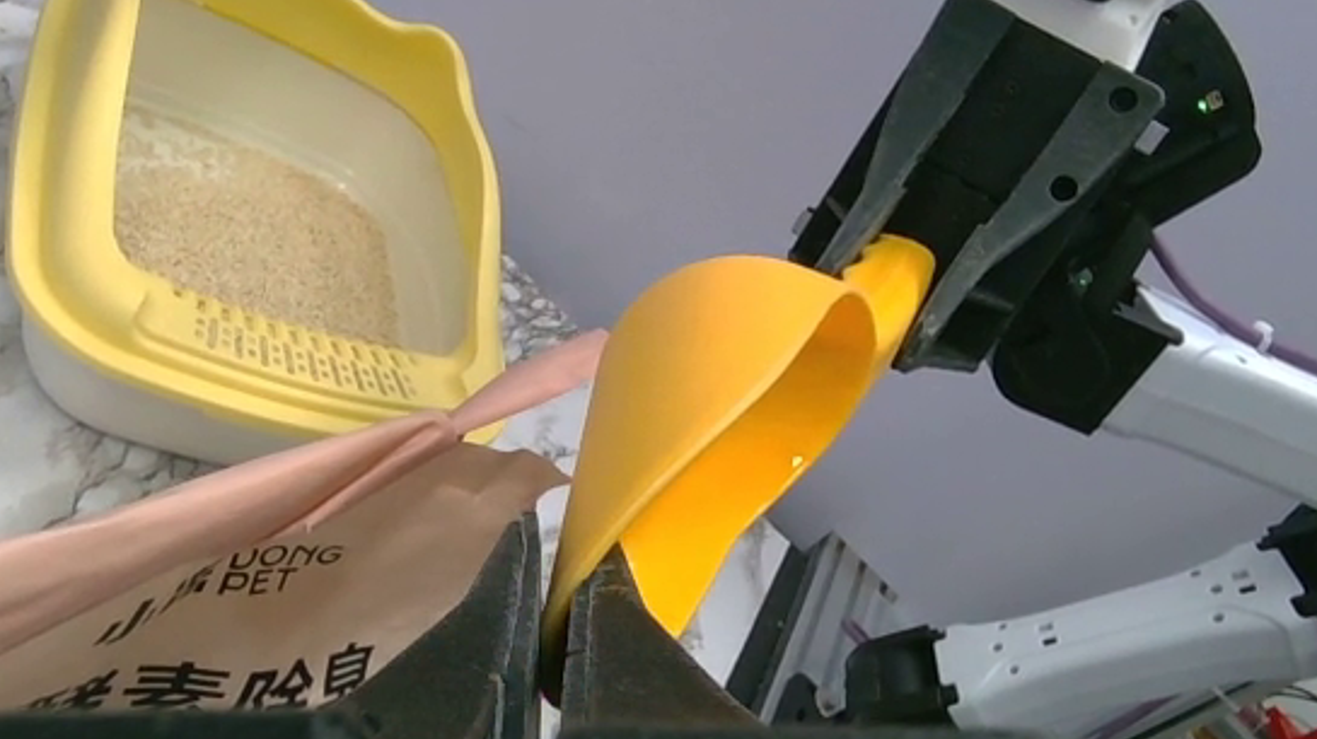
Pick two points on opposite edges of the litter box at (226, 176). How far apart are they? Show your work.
True size ≈ 27.7 cm
Opposite edges: (11, 180), (495, 172)
Apparent size = √((495 - 11)² + (180 - 172)²) = 484 px
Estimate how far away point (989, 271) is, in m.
0.286
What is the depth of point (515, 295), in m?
0.838
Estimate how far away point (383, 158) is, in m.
0.741
